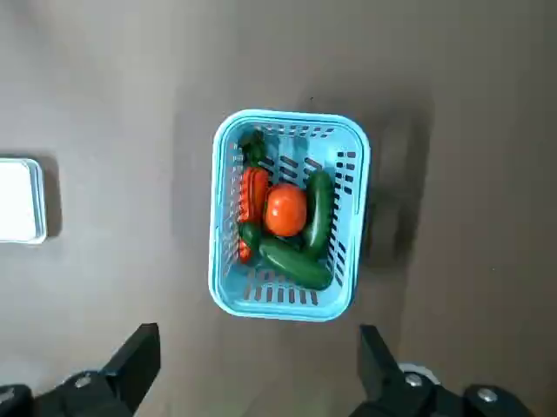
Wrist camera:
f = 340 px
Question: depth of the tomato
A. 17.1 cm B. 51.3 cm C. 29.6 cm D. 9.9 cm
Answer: B.

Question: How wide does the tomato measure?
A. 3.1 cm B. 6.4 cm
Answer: B.

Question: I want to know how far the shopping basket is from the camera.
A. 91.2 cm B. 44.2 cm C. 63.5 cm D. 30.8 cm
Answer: B.

